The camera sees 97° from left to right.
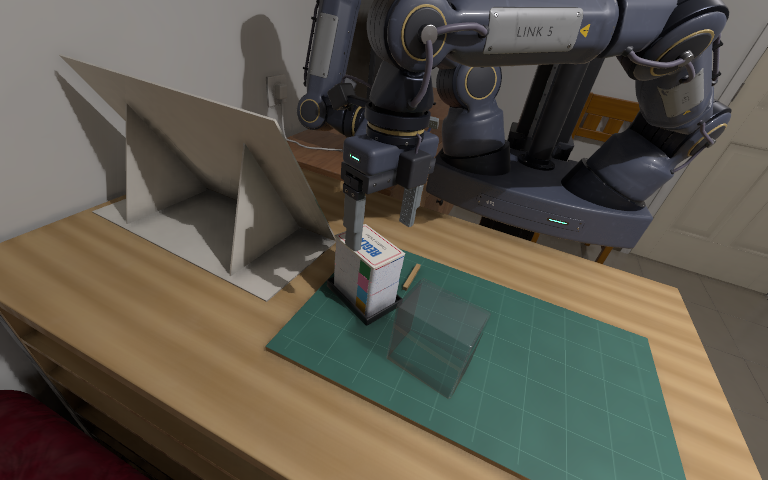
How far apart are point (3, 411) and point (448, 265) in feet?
2.56

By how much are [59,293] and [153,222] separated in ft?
0.63

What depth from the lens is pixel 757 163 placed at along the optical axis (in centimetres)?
186.9

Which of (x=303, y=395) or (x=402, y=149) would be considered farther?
(x=303, y=395)

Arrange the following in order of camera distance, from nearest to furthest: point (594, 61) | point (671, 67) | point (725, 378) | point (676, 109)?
point (671, 67) < point (676, 109) < point (594, 61) < point (725, 378)

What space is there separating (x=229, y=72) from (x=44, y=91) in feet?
1.31

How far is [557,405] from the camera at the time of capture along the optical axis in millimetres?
428

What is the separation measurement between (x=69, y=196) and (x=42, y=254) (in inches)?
5.88

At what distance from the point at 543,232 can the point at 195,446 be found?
715 millimetres

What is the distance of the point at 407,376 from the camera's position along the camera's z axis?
1.429ft

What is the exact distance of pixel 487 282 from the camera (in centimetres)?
60.8

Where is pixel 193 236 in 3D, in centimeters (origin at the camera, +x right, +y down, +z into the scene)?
(-34.6, -0.6, 62.2)

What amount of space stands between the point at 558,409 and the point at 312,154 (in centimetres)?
90.2

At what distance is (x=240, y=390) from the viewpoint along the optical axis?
0.40 meters

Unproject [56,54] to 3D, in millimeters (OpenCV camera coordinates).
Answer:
(-533, -302, 557)

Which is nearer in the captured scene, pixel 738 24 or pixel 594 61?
pixel 594 61

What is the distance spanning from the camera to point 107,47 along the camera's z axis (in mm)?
617

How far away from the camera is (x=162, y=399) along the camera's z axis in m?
0.38

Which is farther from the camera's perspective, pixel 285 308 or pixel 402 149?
pixel 285 308

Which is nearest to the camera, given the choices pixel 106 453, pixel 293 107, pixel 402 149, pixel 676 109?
pixel 402 149

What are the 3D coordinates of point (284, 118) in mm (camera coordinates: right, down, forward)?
(-328, -400, 1128)

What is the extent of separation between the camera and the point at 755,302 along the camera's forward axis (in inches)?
81.70

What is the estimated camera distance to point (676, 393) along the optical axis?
47.6 centimetres
